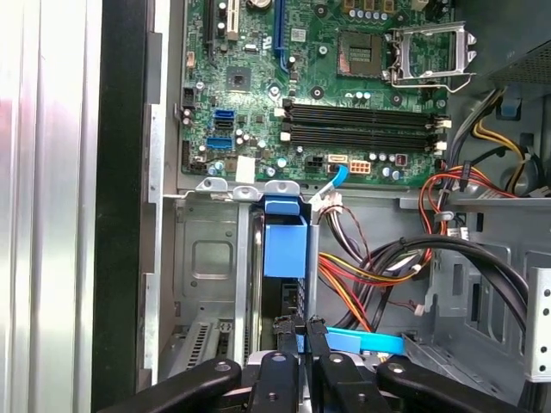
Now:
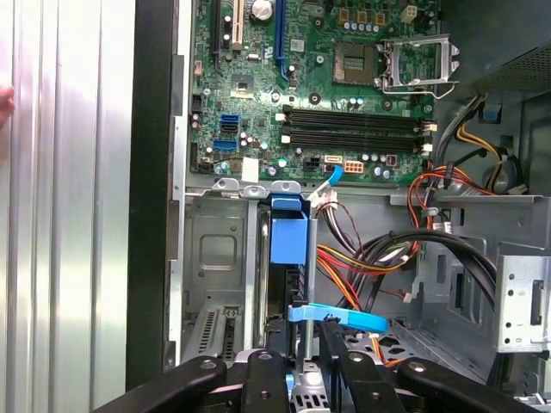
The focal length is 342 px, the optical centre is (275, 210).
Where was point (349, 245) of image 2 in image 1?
[355, 253]
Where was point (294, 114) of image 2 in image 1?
[295, 110]
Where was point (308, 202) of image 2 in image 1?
[309, 206]
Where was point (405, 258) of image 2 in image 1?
[418, 268]
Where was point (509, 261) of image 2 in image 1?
[543, 274]
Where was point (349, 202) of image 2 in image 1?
[355, 206]
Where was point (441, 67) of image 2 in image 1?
[456, 58]
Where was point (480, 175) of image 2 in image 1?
[498, 176]
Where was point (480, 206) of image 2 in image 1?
[500, 210]
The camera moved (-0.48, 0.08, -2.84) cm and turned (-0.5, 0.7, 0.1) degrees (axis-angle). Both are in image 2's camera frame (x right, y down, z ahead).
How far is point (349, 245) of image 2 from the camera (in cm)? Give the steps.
Same point in image 1: (355, 253)
Lens distortion: small
Without the rotation = (355, 253) rotated by (0.5, -0.7, -0.1) degrees = (351, 250)
Parallax in y = 250 − 245 = 5 px, too small to triangulate
Estimated depth ≈ 32.8 cm
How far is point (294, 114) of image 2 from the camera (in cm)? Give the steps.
Same point in image 1: (295, 110)
Lens distortion: small
Without the rotation = (295, 110) rotated by (0.5, -0.7, -0.1) degrees = (291, 107)
Parallax in y = 107 − 114 = -7 px, too small to triangulate
Estimated depth ≈ 33.3 cm
